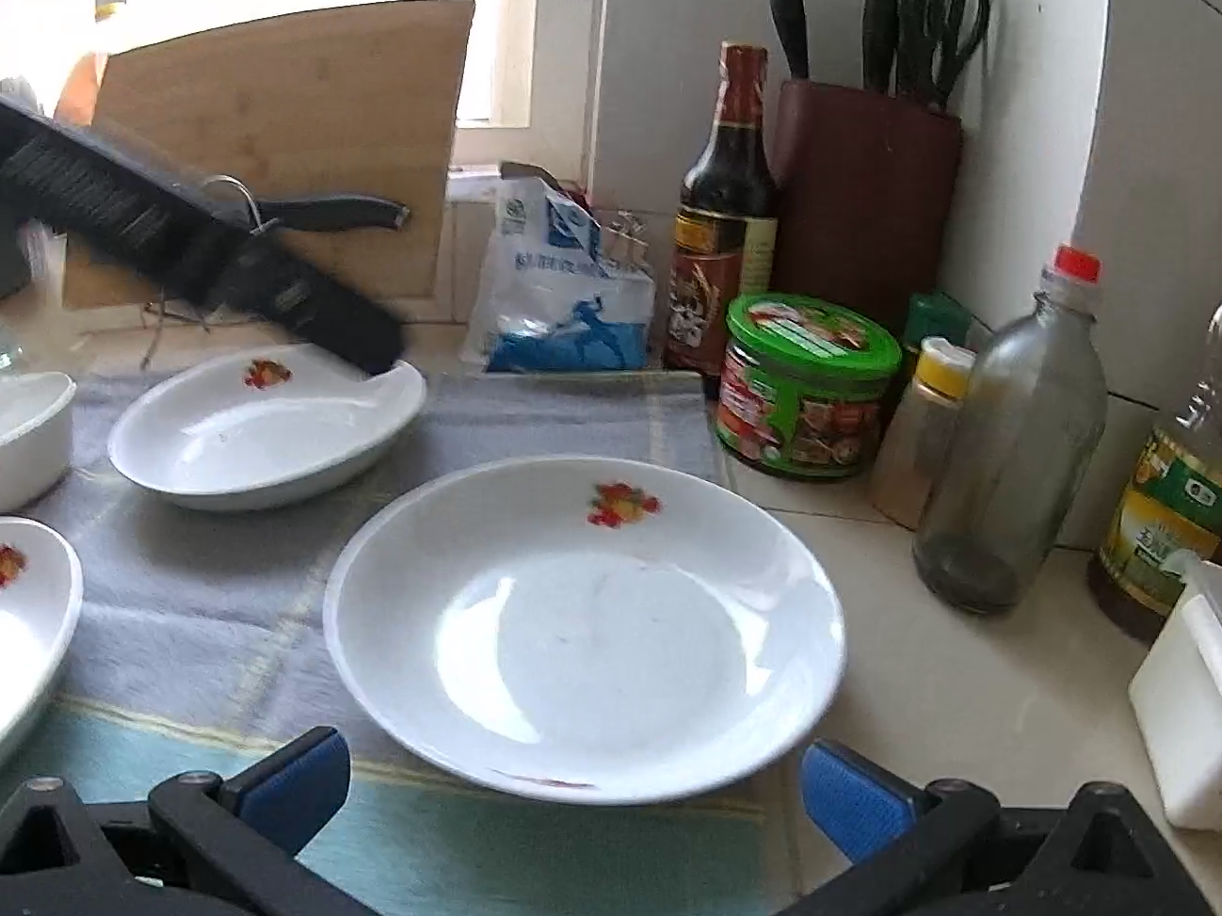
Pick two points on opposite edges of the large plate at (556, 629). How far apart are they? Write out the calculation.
Actual size ≈ 17.3 cm
Edges: (326, 630), (843, 630)
Size in the image = 843 - 326 = 517 px
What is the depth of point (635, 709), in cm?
23.4
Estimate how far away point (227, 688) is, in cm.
23.1
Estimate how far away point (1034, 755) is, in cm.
22.8
